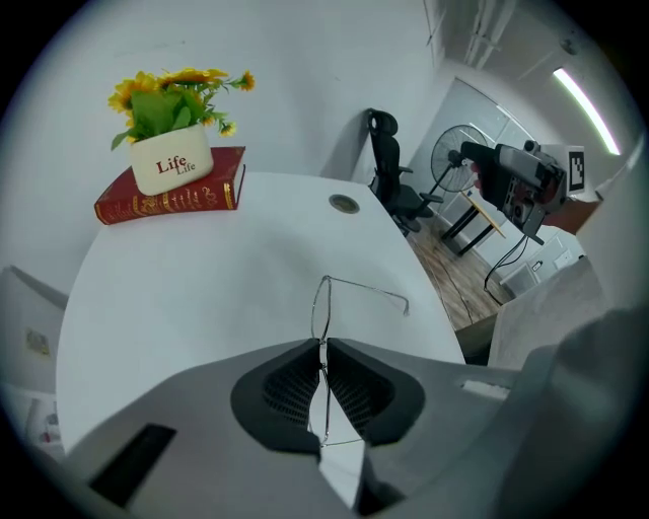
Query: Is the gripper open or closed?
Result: Nearly closed
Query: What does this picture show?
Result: A wide-angle view from a gripper over a white table, with wire-framed glasses at its jaws, a potted bunch of yellow flowers on a red book, and a black office chair and a fan in the background.
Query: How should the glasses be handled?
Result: Hold them gently by the frame, so the thin wire doesn't bend and the lenses don't get scratched.
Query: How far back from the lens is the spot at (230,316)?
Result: Maybe 13.8 cm.
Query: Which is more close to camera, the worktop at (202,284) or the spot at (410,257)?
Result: The worktop at (202,284), I think.
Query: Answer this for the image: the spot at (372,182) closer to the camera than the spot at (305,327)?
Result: No
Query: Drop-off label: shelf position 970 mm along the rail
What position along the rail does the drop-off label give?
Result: The label gives a position of 970 mm along the rail.
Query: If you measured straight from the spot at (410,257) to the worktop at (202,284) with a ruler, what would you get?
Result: I get 32.8 cm.
